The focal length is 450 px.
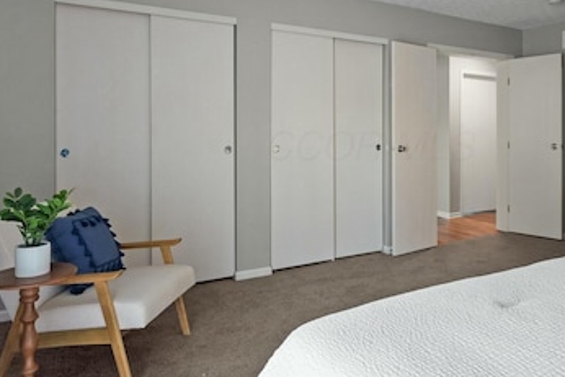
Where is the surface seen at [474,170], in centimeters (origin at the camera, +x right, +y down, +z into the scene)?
(291, -27, 639)

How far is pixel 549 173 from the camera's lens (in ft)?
15.2

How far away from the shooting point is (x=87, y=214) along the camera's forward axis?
8.36 ft

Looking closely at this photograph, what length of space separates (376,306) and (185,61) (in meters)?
2.86

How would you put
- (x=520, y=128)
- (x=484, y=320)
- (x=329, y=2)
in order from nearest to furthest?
(x=484, y=320) → (x=329, y=2) → (x=520, y=128)

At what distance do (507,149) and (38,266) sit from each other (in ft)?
16.0

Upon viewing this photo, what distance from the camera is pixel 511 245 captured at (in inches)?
177

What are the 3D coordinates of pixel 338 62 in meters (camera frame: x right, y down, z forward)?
(0.54, -1.18, 4.09)

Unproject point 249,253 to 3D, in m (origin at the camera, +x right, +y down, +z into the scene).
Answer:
(-0.23, 0.52, 3.88)

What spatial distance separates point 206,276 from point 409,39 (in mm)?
2913

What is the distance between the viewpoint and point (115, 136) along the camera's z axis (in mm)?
3510

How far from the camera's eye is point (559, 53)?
447cm

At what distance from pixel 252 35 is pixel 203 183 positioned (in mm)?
1266

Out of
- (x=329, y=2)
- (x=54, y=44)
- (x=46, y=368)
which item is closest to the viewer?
(x=46, y=368)

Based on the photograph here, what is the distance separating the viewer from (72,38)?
3364mm

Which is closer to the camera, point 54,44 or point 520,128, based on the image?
point 54,44

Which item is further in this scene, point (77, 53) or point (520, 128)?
point (520, 128)

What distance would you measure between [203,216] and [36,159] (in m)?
1.14

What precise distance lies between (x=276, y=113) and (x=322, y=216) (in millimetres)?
1026

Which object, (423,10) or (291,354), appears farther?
(423,10)

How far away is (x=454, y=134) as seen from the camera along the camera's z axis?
617 centimetres

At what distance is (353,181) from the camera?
14.1 ft

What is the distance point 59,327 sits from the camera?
2.27 metres
